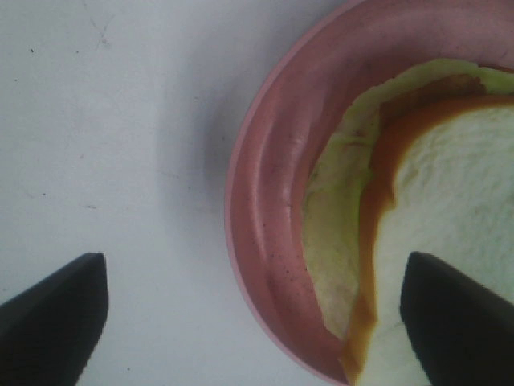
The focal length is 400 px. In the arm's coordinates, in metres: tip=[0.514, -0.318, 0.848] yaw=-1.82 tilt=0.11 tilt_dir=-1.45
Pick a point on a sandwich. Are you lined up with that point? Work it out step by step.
Sandwich: pixel (450, 185)
Spot straight below the gripper: (237, 187)
Error right in the image: about 0.088 m
Error up in the image: about 0.012 m
Image right, in the arm's axes = (cos(yaw), sin(yaw)) = (cos(-1.82), sin(-1.82)) = (-0.247, -0.969)
Image up, in the arm's axes = (-sin(yaw), cos(yaw)) = (0.969, -0.247)
Move = error right * image right + error up * image up = 0.088 * (-0.247, -0.969) + 0.012 * (0.969, -0.247) = (-0.010, -0.088) m
Target = tip + move = (0.514, -0.318) + (-0.010, -0.088) = (0.504, -0.406) m
Length of the move = sqrt((-0.010)^2 + (-0.088)^2) = 0.089 m
Lined up (within 0.02 m)? 0.089 >= 0.02, so no
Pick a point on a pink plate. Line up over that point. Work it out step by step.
Pink plate: pixel (265, 202)
Spot straight below the gripper: (237, 187)
Error right in the image: about 0.015 m
Error up in the image: about -0.012 m
Image right, in the arm's axes = (cos(yaw), sin(yaw)) = (cos(-1.82), sin(-1.82)) = (-0.247, -0.969)
Image up, in the arm's axes = (-sin(yaw), cos(yaw)) = (0.969, -0.247)
Move = error right * image right + error up * image up = 0.015 * (-0.247, -0.969) + (-0.012) * (0.969, -0.247) = (-0.015, -0.012) m
Target = tip + move = (0.514, -0.318) + (-0.015, -0.012) = (0.499, -0.330) m
Length of the move = sqrt((-0.015)^2 + (-0.012)^2) = 0.019 m
Lined up before the move (within 0.02 m)? 0.019 < 0.02, so yes
